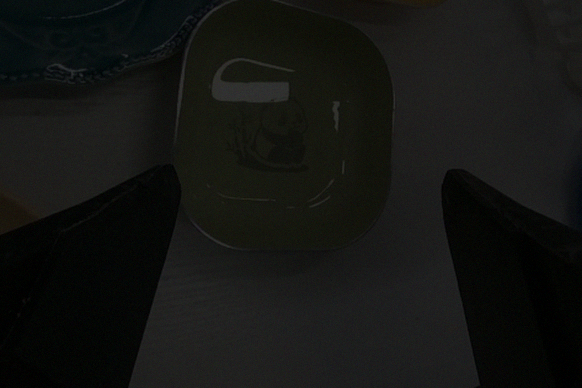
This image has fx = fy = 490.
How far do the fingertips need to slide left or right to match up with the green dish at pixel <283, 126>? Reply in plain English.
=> Roughly 2.3 centimeters left for the green dish at pixel <283, 126>.
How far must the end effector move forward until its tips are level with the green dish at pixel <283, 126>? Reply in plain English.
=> About 11.6 centimeters along the axis.
